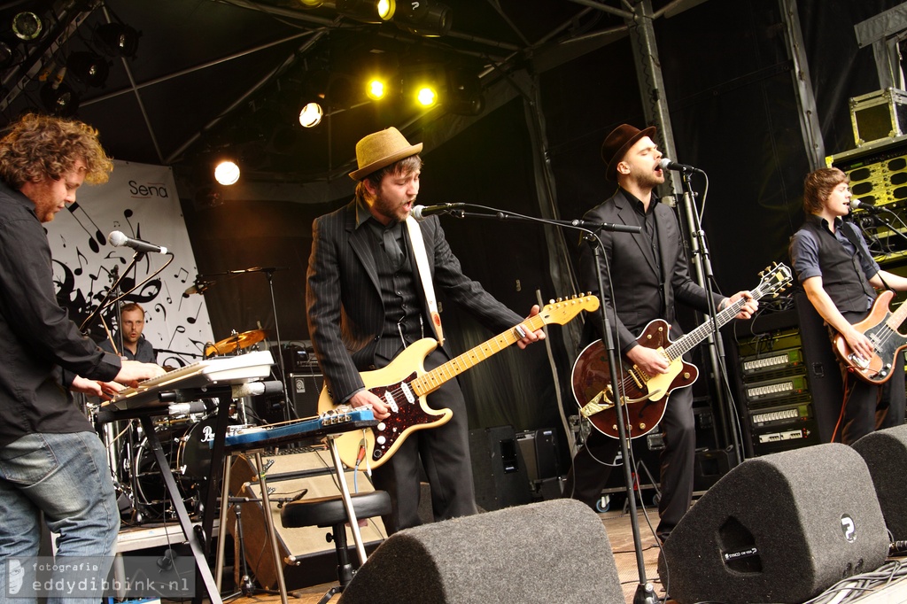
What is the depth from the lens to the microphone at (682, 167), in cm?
383.6
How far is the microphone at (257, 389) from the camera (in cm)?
292.8
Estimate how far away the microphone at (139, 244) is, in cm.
329.5
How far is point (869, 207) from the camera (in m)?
5.930
